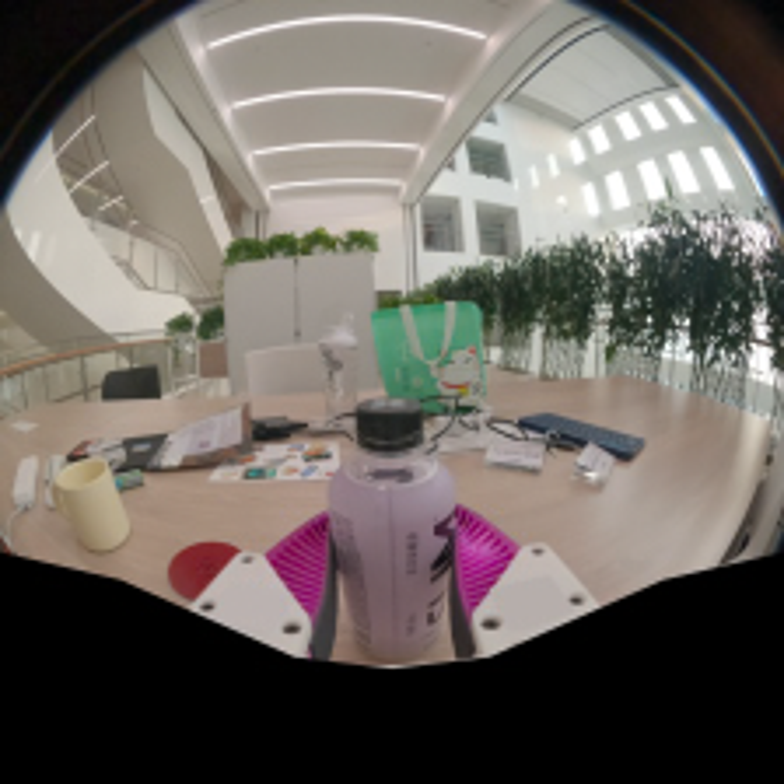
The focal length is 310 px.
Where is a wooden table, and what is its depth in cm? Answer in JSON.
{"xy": [614, 509], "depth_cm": 27.5}
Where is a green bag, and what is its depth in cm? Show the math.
Position in the image: (435, 341)
Opposite edges: (378, 362), (483, 353)
Size in pixels = sqrt((483 - 378)**2 + (362 - 353)**2) = 105 px
Real size ~ 24.6 cm
Depth = focal length * real size / size in pixels = 310 * 24.6 / 105 = 72.6 cm
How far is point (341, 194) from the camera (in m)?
6.189
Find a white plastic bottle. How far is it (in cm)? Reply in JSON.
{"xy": [393, 533], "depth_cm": 9.9}
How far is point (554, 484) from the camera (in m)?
0.362
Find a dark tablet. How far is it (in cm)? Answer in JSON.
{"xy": [579, 439], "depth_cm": 48.8}
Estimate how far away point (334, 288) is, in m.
2.895
